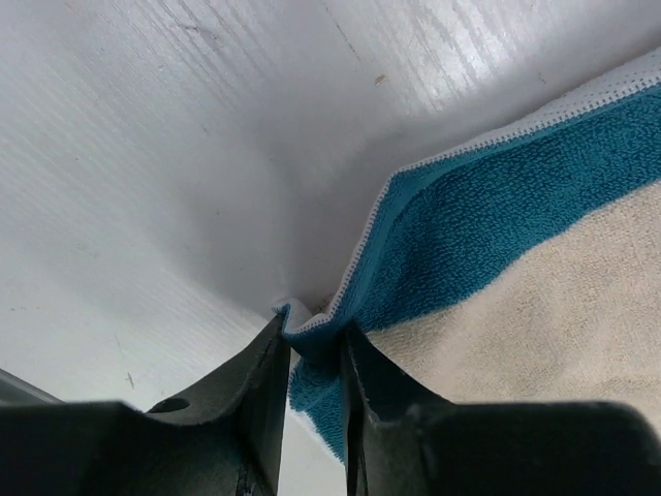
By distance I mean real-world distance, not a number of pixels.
### Between the spot at (590, 51) and the spot at (368, 19), how far is it? A rough figure will do.
Approximately 6 cm

### Compare the depth of the spot at (368, 19) and the spot at (471, 297). Which is farther?
The spot at (471, 297)

### Please verify whether the lens is less than 20 cm from the spot at (279, 212). (yes/no)
Yes

### I'm trying to tell which is farther from the camera, the spot at (496, 282) or the spot at (214, 144).
The spot at (496, 282)

### Now find how far the spot at (496, 282) is from the spot at (471, 297). A rough figure will do.
Approximately 1 cm

### Tell me the distance from the viewpoint to the spot at (590, 51). A rough figure will do.
Approximately 10 cm

### Depth to the spot at (619, 178), please. A rough figure will do.
Approximately 11 cm

